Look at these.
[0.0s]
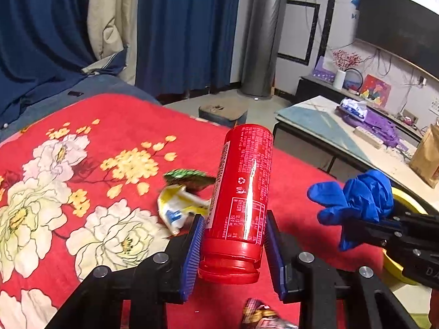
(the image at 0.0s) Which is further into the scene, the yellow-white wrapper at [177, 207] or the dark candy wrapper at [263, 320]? The yellow-white wrapper.
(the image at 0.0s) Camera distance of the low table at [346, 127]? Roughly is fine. 0.91 m.
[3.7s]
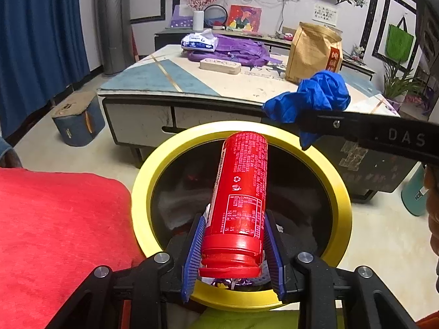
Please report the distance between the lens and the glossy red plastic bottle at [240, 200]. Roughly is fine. 0.10 m.
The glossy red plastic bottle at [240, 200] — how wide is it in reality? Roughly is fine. 0.03 m.
